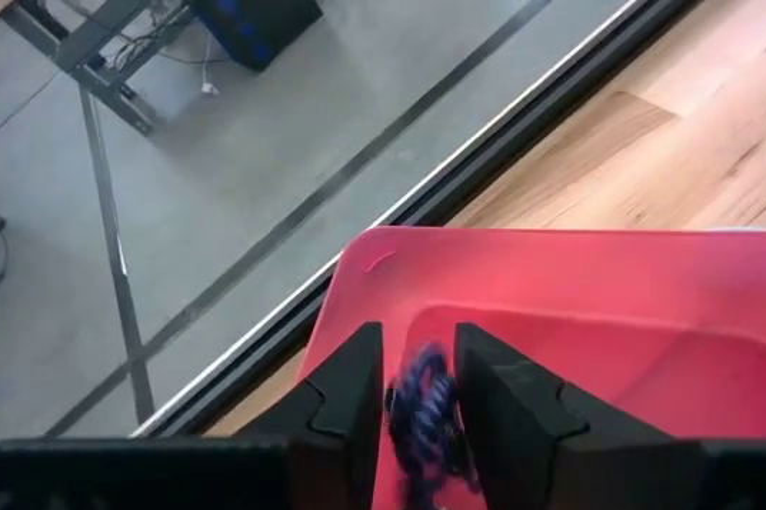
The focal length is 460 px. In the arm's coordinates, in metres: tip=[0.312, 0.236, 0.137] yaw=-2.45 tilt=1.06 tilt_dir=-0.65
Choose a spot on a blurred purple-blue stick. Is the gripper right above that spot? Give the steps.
Blurred purple-blue stick: pixel (419, 416)
Going straight down, the gripper lands at: (514, 469)
Gap right in the image ≈ -0.001 m
Gap up in the image ≈ -0.019 m (as if seen from straight overhead; perspective puts the point's pixel above the landing spot)
Image right, in the arm's axes = (cos(yaw), sin(yaw)) = (cos(-2.45), sin(-2.45)) = (-0.770, -0.638)
Image up, in the arm's axes = (-sin(yaw), cos(yaw)) = (0.638, -0.770)
Move = gap right · image right + gap up · image up = -0.001 · (-0.770, -0.638) + (-0.019) · (0.638, -0.770) = (-0.011, 0.015) m
Goal = tip + move = (0.312, 0.236) + (-0.011, 0.015) = (0.301, 0.251) m
Length of the move = √((-0.011)² + 0.015²) = 0.019 m
Lined up (within 0.02 m)? 0.019 < 0.02, so yes
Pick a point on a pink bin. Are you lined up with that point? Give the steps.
Pink bin: pixel (588, 306)
Going straight down, the gripper lands at: (514, 469)
Gap right in the image ≈ 0.048 m
Gap up in the image ≈ 0.064 m
Image right, in the arm's axes = (cos(yaw), sin(yaw)) = (cos(-2.45), sin(-2.45)) = (-0.770, -0.638)
Image up, in the arm's axes = (-sin(yaw), cos(yaw)) = (0.638, -0.770)
Move = gap right · image right + gap up · image up = 0.048 · (-0.770, -0.638) + 0.064 · (0.638, -0.770) = (0.004, -0.080) m
Goal = tip + move = (0.312, 0.236) + (0.004, -0.080) = (0.316, 0.156) m
Length of the move = √(0.004² + (-0.080)²) = 0.080 m
Lined up (within 0.02 m)? 0.080 ≥ 0.02, so no
